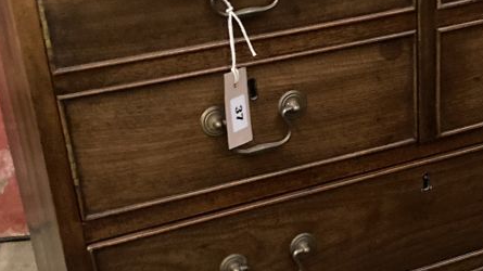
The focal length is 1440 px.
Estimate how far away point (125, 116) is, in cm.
125.9
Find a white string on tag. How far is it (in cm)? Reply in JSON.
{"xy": [231, 29], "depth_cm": 126.8}
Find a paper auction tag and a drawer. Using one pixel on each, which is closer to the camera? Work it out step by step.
Paper auction tag: pixel (237, 107), depth ≈ 129.7 cm
Drawer: pixel (378, 226), depth ≈ 144.3 cm
Compare the depths: 129.7 < 144.3
Closer: paper auction tag
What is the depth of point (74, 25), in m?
1.210
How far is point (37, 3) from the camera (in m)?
1.192
